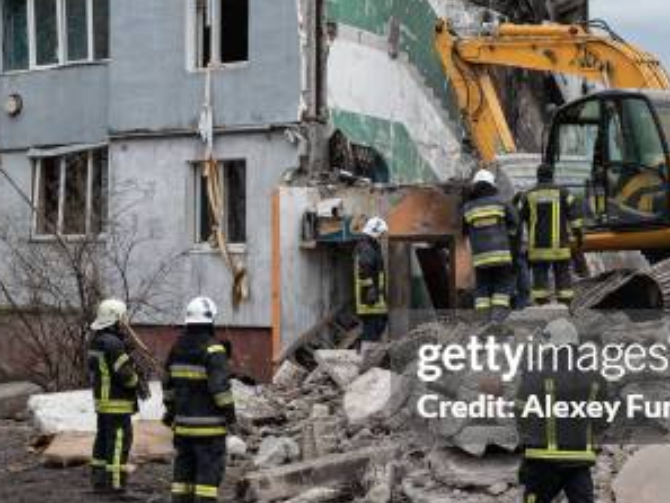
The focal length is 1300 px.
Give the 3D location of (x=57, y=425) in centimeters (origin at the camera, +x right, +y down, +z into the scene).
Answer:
(-309, 193, 1433)

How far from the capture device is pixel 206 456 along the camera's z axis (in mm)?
10217

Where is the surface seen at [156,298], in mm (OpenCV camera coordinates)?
(-2864, 762, 20727)

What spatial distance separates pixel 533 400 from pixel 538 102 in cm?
1700

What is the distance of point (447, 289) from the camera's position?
18691 millimetres

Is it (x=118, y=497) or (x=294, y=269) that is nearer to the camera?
(x=118, y=497)

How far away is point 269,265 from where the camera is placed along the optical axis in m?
19.5

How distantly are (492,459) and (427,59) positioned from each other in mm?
11999

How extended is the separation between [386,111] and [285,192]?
3202 mm

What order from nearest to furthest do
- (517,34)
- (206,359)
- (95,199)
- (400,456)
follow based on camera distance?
(206,359) < (400,456) < (517,34) < (95,199)

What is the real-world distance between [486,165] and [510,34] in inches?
77.2

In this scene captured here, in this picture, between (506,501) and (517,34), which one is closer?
(506,501)

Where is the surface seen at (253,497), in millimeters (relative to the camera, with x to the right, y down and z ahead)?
(-709, 2141, 11317)

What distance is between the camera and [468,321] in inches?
572

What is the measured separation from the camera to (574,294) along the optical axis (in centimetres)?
1483

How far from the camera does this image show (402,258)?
17517 mm

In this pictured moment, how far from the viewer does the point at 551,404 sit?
27.5 feet

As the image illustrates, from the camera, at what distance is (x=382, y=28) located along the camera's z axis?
69.3 ft

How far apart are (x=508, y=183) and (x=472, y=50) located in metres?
2.95

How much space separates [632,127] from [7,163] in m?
12.0

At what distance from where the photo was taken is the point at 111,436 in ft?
37.5

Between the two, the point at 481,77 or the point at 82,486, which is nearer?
the point at 82,486

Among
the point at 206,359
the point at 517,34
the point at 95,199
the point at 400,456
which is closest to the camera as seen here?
the point at 206,359
